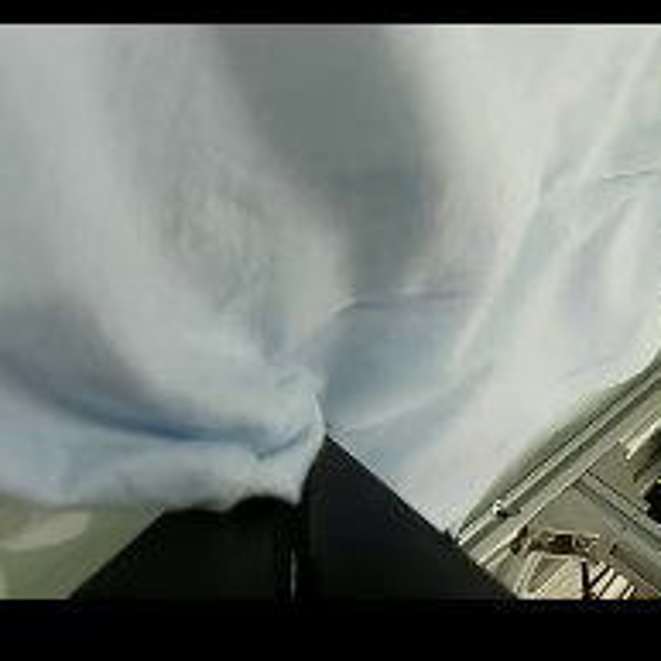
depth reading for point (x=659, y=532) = 34.8cm.
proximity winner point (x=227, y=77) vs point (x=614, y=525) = Point (x=227, y=77).
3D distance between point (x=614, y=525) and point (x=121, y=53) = 31.2cm.
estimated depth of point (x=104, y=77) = 9.8cm.
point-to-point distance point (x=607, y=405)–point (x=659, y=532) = 5.6cm.
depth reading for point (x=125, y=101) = 10.1cm.
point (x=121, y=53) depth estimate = 9.8cm.
